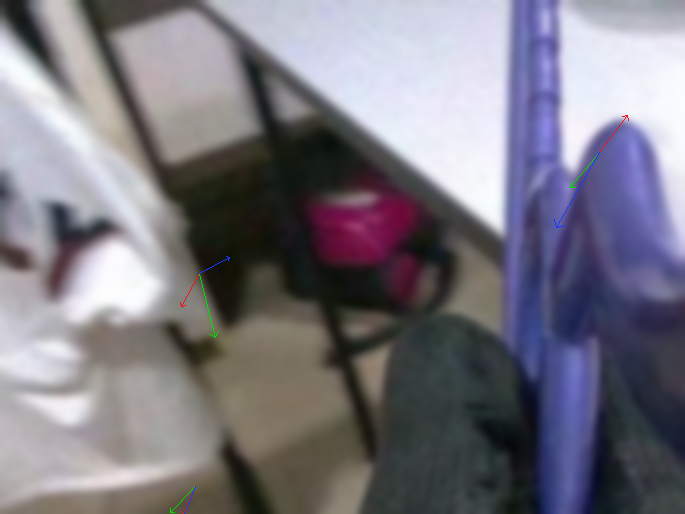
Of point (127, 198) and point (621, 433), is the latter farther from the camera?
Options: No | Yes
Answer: No
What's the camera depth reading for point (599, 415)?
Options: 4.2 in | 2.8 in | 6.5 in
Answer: 2.8 in
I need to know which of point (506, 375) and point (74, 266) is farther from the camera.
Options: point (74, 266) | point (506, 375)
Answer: point (74, 266)
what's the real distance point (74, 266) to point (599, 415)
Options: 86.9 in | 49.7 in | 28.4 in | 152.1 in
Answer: 28.4 in
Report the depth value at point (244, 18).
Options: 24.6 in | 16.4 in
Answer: 24.6 in
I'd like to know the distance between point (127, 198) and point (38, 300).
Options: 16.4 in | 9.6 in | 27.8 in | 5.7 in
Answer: 5.7 in
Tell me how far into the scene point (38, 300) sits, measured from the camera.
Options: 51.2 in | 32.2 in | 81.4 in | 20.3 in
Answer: 32.2 in
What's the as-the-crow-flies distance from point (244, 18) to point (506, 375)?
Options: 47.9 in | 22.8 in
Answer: 22.8 in
